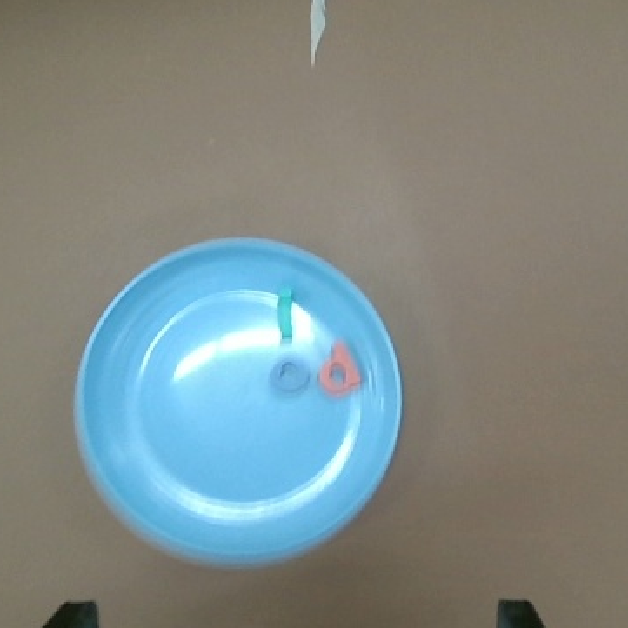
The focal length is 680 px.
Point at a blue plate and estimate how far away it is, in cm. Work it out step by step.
Location: (239, 395)
Edges: (75, 401), (400, 401)
Size in pixels = 400 - 75 = 325 px
Actual size ≈ 20.0 cm
Distance from the camera = focal length · actual size / size in pixels = 680 · 20.0 / 325 = 41.8 cm
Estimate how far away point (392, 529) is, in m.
0.445
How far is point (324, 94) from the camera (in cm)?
46.0
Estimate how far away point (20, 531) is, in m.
0.426
